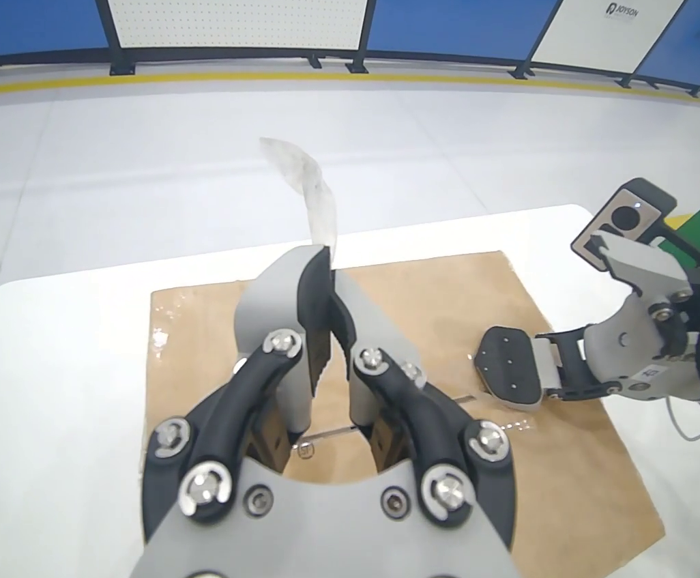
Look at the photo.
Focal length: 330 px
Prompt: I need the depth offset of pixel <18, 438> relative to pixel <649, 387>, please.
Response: ~8.7 cm

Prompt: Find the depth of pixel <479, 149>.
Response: ~191.9 cm

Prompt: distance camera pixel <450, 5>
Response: ~206.1 cm

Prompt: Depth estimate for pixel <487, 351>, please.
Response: ~24.1 cm

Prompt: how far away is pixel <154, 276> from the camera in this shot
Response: ~40.7 cm

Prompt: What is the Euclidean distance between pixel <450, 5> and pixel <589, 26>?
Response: ~132.1 cm

